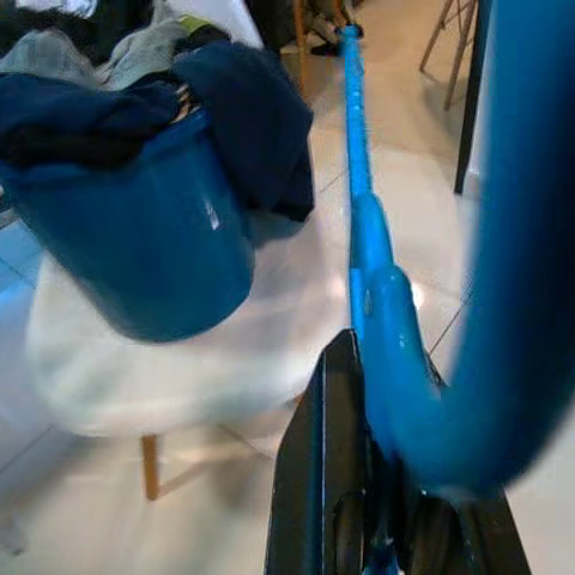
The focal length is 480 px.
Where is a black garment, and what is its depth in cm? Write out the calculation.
Position in the image: (260, 116)
Opposite edges: (218, 150), (304, 104)
Apparent size = sqrt((304 - 218)^2 + (150 - 104)^2) = 98 px
Physical size ≈ 9.6 cm
Depth = focal length * physical size / apparent size = 480 * 9.6 / 98 = 47.0 cm
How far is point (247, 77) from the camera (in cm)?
43.4
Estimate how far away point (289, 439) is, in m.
0.075
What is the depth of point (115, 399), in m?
0.550
